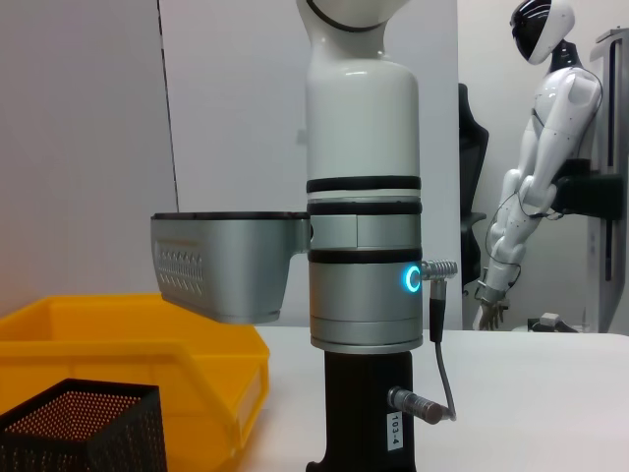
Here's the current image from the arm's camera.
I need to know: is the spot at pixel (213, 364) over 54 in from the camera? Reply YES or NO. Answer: NO
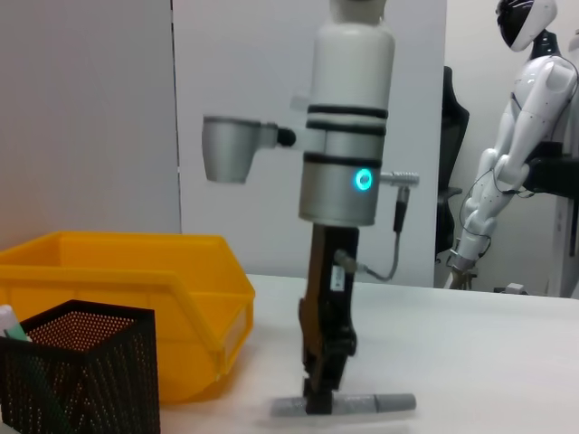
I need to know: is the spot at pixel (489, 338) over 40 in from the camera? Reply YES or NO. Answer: NO
